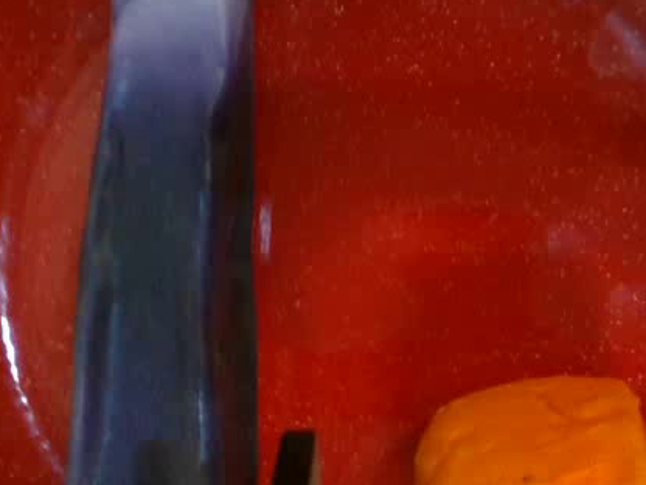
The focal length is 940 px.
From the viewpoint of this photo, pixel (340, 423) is 23.3 centimetres away.
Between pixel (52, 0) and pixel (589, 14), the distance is 12.6 centimetres.
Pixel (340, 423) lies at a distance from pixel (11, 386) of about 8.4 centimetres.
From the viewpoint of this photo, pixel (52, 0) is 22.9 centimetres away.
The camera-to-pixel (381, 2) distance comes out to 22.7 centimetres.
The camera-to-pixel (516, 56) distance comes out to 22.4 centimetres.
